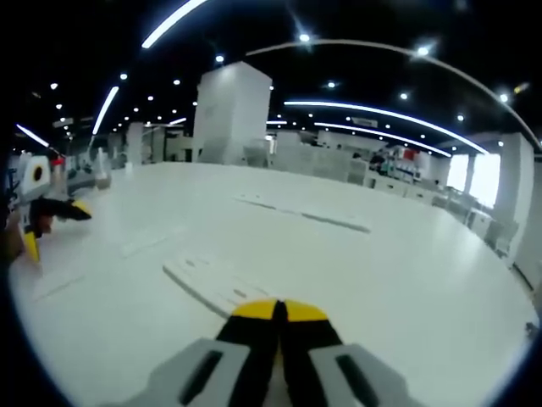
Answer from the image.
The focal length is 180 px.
How far into the scene is point (284, 256), counting from the camera?
0.19 m.
How far into the scene is point (157, 154), counting from the camera?
4.86 m.
How far into the scene is point (164, 133), counting from the camera?
4.56 m.
How far into the scene is point (129, 155), counting from the camera?
4.27 m.
How far into the scene is point (174, 249), counting from the camera?
0.17 m.
